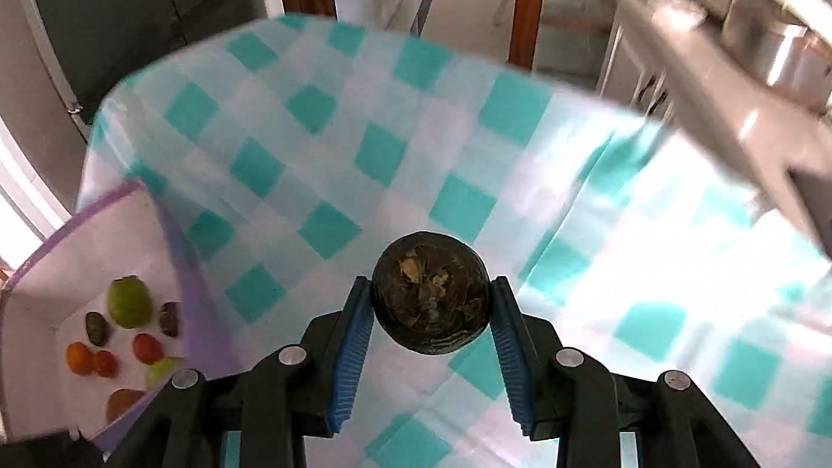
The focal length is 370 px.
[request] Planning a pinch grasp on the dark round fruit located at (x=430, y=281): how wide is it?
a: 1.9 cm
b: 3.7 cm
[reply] b
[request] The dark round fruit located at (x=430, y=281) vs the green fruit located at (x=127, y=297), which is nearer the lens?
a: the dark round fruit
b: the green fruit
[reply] a
